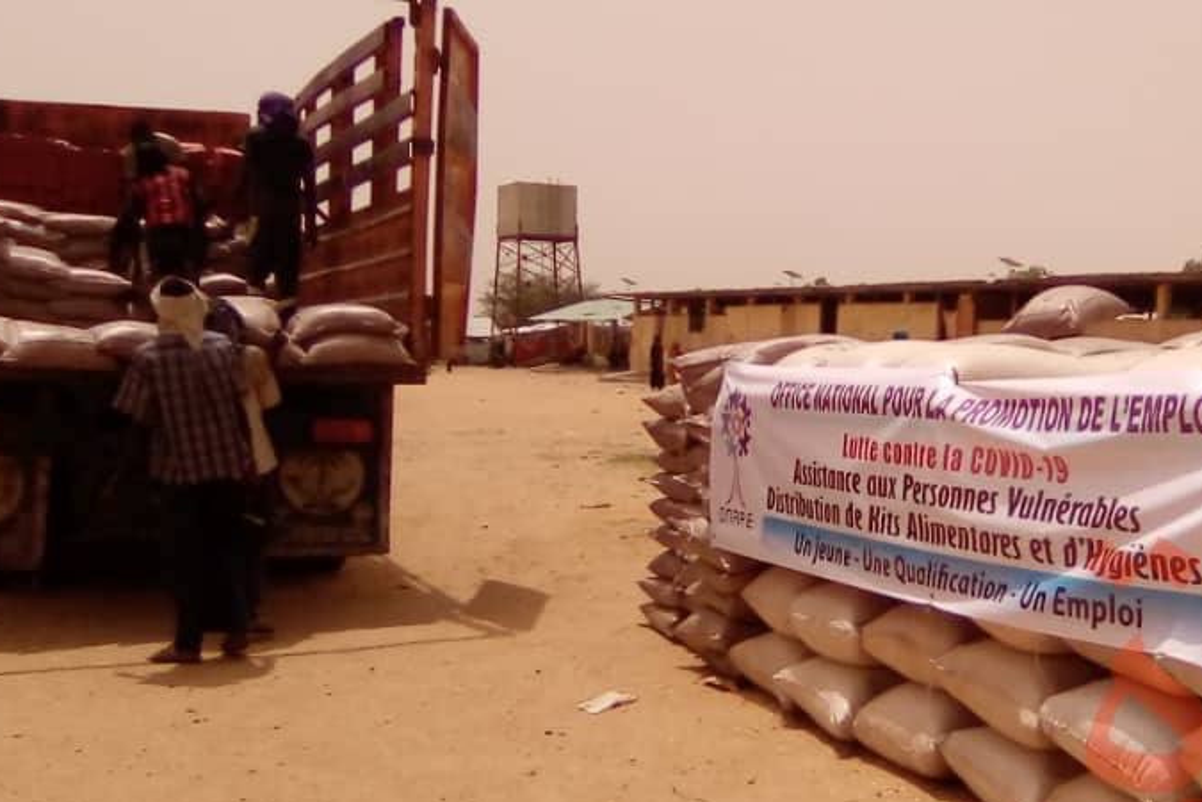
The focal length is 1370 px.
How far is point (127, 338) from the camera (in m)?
5.844
